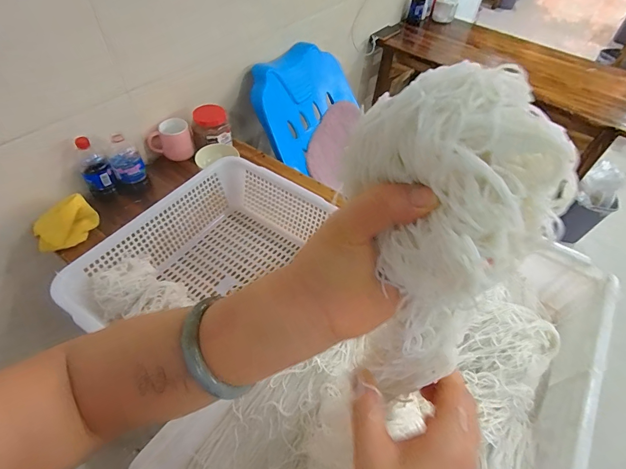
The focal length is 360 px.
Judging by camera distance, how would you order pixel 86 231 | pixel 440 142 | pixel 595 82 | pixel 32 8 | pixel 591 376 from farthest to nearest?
pixel 595 82 → pixel 86 231 → pixel 32 8 → pixel 591 376 → pixel 440 142

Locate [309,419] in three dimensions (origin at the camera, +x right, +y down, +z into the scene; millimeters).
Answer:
(-5, 279, 535)

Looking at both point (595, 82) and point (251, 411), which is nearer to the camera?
point (251, 411)

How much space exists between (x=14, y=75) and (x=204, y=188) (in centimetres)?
41.8

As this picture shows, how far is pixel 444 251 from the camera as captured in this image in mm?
175

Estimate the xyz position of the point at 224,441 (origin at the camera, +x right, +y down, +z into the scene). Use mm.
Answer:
(-133, 312, 536)

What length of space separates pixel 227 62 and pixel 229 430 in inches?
40.52

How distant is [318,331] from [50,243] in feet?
2.78

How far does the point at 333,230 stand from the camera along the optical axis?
201 millimetres

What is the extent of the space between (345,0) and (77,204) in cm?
125.9

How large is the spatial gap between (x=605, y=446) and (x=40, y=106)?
2.25 meters

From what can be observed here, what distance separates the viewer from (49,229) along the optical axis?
2.636 feet

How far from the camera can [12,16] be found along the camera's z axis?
65.5 centimetres

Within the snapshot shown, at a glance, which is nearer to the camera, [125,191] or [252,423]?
[252,423]

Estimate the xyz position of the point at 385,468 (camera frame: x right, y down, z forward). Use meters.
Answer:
(0.047, 0.152, 0.231)

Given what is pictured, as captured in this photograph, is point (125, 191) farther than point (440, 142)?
Yes

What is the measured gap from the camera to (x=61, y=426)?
23.0 cm

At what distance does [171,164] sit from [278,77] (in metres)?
0.46

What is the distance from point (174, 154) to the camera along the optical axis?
103.6 centimetres

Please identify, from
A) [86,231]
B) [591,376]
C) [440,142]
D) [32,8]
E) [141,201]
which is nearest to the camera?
[440,142]

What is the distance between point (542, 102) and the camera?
4.830 feet

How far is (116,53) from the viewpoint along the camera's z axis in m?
0.86

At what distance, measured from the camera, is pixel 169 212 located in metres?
0.78
